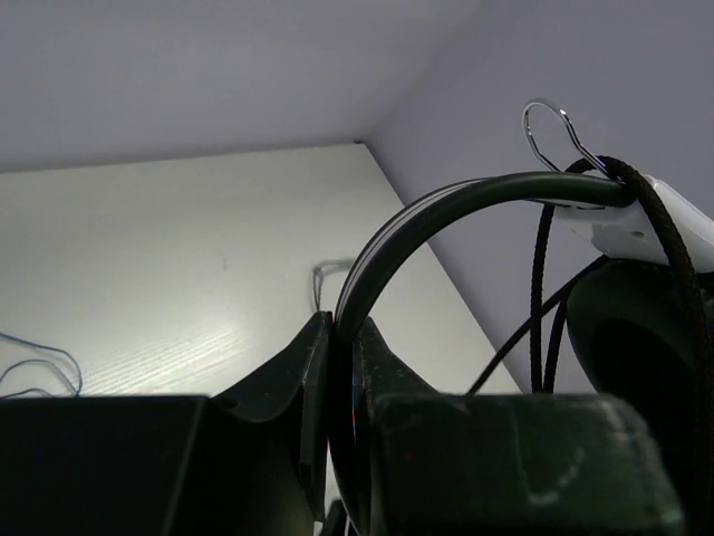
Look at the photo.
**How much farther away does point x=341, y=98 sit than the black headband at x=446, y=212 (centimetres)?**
66.2

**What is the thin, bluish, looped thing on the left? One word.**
Cord

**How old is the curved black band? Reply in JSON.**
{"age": null, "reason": "can't tell from the photo"}

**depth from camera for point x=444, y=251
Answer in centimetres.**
93.8

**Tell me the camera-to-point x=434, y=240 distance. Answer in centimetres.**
94.7

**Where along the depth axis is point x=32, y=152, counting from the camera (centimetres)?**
51.6

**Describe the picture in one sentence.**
A dark gripper is next to a curved black band with a white end piece, a metal loop and dark cords, above a pale surface with thin cords lying on it.

